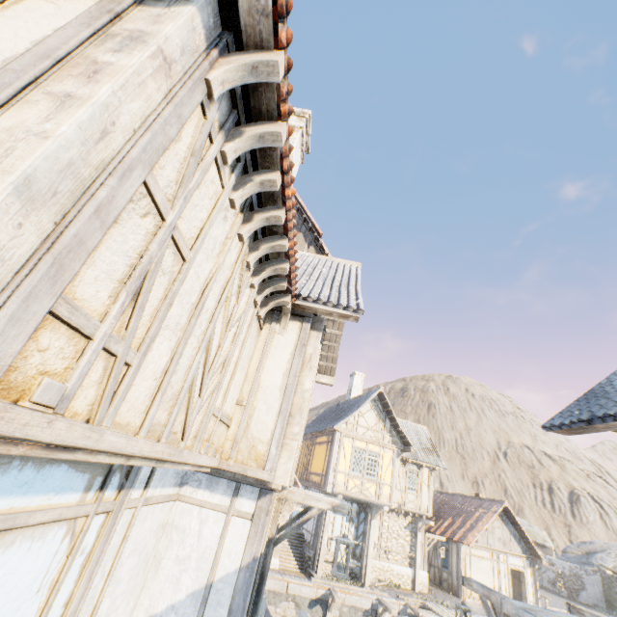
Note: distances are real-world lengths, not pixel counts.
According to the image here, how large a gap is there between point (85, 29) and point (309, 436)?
23.0m

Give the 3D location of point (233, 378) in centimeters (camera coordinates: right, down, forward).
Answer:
(-112, 105, 462)

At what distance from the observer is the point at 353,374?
24344 mm

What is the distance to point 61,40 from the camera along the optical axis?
167cm

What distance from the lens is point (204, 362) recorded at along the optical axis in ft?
11.2

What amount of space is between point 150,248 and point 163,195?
1.18 feet

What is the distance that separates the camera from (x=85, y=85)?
5.04ft

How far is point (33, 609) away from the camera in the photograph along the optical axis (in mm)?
2498

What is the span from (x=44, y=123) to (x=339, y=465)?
61.0 ft

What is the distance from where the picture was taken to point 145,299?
2057mm

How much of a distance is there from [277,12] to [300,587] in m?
19.2

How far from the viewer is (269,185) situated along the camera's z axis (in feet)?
11.0

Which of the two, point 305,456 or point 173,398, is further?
point 305,456

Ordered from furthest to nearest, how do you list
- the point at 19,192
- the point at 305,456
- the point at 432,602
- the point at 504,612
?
the point at 305,456
the point at 432,602
the point at 504,612
the point at 19,192

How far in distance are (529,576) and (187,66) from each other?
1248 inches

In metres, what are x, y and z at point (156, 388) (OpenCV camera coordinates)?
(-1.24, 0.66, 2.52)

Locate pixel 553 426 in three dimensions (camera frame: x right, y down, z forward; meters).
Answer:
(4.21, 2.02, 5.29)

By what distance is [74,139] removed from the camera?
1.40 m

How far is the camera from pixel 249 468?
15.5 feet

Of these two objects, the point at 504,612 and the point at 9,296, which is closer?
the point at 9,296

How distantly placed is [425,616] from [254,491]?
49.7 feet

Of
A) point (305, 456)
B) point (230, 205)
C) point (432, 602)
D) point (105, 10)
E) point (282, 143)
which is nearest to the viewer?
point (105, 10)
